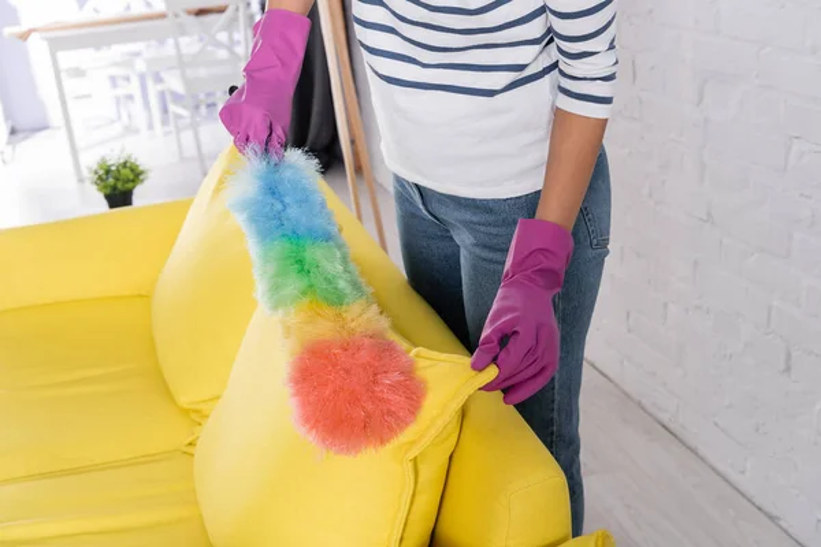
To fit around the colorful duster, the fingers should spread 0.12 metres.
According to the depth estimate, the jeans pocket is 1.95 metres from the camera.
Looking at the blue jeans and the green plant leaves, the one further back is the green plant leaves.
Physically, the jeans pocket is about 0.14 metres in length.
